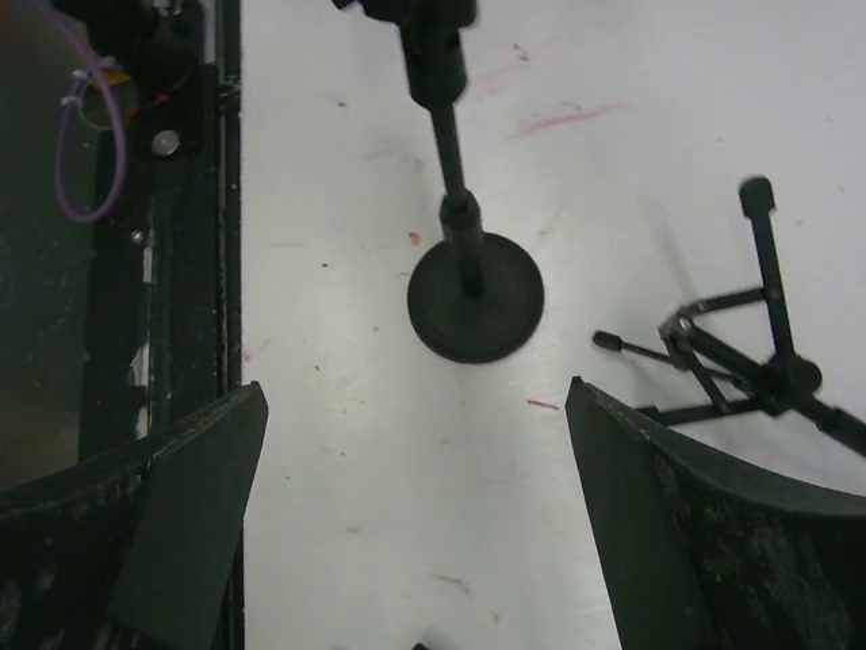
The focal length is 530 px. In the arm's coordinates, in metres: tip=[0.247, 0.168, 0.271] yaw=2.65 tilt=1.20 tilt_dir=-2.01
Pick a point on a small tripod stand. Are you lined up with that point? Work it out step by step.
Small tripod stand: at (780, 386)
Going straight down, the gripper lands at: (471, 467)
Error right in the image ≈ 0.181 m
Error up in the image ≈ 0.035 m
Image right, in the arm's axes = (cos(yaw), sin(yaw)) = (cos(2.65), sin(2.65)) = (-0.882, 0.472)
Image up, in the arm's axes = (-sin(yaw), cos(yaw)) = (-0.472, -0.882)
Move = error right * image right + error up * image up = 0.181 * (-0.882, 0.472) + 0.035 * (-0.472, -0.882) = (-0.176, 0.055) m
Goal = tip + move = (0.247, 0.168) + (-0.176, 0.055) = (0.071, 0.223) m
Length of the move = sqrt((-0.176)^2 + 0.055^2) = 0.184 m
Lined up (within 0.02 m)? 0.184 >= 0.02, so no
